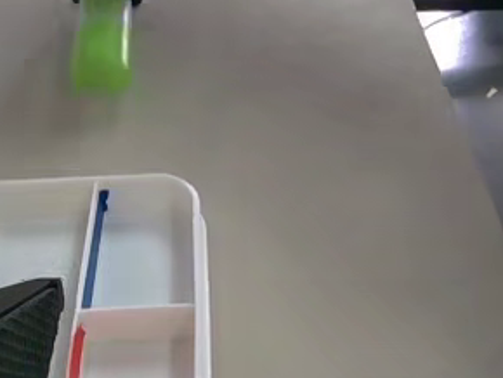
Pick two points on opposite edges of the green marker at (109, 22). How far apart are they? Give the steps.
Physical size ≈ 2.1 cm
Edges: (80, 22), (129, 22)
Size in the image = 129 - 80 = 49 px
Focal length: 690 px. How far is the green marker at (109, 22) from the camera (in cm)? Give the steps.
Depth = focal length * physical size / size in the image = 690 * 2.1 / 49 = 29.6 cm
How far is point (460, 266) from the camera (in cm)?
23.3
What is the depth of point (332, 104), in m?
0.292
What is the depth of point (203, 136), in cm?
27.8
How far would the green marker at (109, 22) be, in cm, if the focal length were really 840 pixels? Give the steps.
Depth = focal length * physical size / size in the image = 840 * 2.1 / 49 = 36.0 cm
